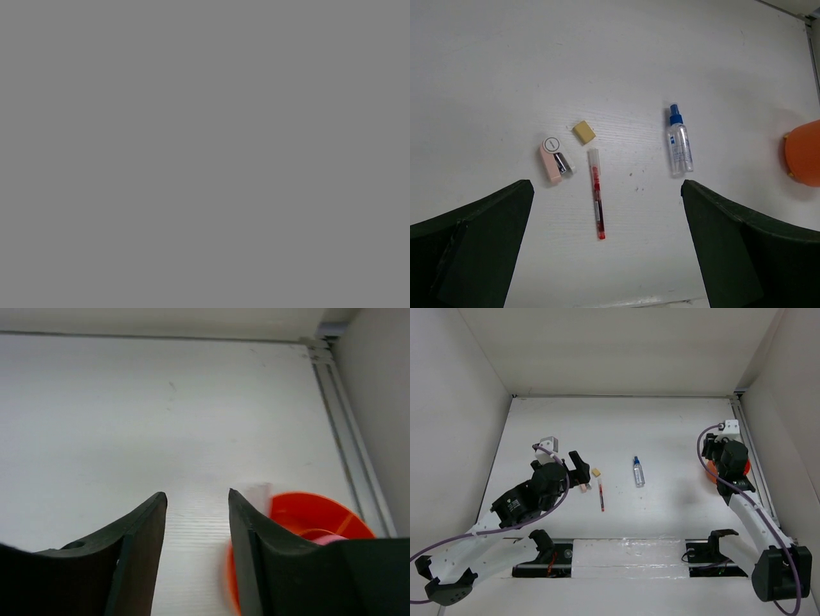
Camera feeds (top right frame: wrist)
**Question:** How far from the camera would you say the red pen at column 595, row 202 is? Use millimeters. No need to be exact. Spell it out.
**Answer:** Three hundred eighty-eight millimetres.

**Question:** is pixel column 452, row 112 further away than 200 millimetres from cam
Return a boolean.
**Answer:** True

**Question:** Find out if the tan eraser at column 584, row 133 is farther than 800 millimetres from the camera
Return a boolean.
**Answer:** False

**Question:** So how far away from us is pixel column 461, row 63 in this picture? Use millimeters. No need to be exact. Spell it out.
**Answer:** Three hundred fifty-eight millimetres.

**Question:** Is pixel column 606, row 52 in front of pixel column 714, row 10, as seen from the camera? Return a boolean.
**Answer:** True

**Question:** quick q: pixel column 683, row 156 under 300 millimetres from the cam? Return a boolean.
**Answer:** False

**Question:** Say whether pixel column 678, row 148 is located less than 790 millimetres from the camera that shot this. Return a boolean.
**Answer:** True

